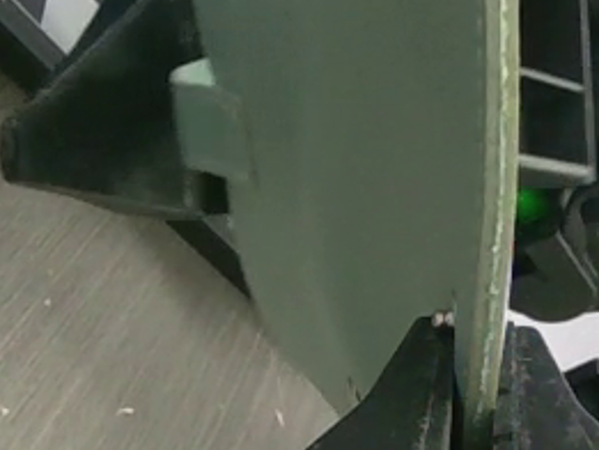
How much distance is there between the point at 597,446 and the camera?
0.293 feet

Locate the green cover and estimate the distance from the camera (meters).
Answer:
(352, 145), 0.157 meters

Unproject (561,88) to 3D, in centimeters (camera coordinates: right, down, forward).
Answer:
(6.4, -3.3, 23.5)

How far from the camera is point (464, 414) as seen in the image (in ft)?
0.386

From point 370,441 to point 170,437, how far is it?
12.14 inches

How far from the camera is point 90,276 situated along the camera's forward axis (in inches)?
14.76

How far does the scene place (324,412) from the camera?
0.527 metres

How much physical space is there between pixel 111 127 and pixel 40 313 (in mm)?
119

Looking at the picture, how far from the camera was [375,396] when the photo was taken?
0.107 metres

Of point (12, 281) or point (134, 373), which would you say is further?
point (134, 373)

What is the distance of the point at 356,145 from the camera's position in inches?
6.11

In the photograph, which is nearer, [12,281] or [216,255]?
[12,281]

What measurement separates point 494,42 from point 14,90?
27.5cm

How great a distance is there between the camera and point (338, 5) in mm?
151

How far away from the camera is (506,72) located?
0.119 meters

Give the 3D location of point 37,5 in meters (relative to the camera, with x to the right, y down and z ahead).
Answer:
(-0.086, -0.074, 0.355)

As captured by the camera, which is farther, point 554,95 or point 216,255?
point 216,255

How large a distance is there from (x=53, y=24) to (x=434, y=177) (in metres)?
0.255
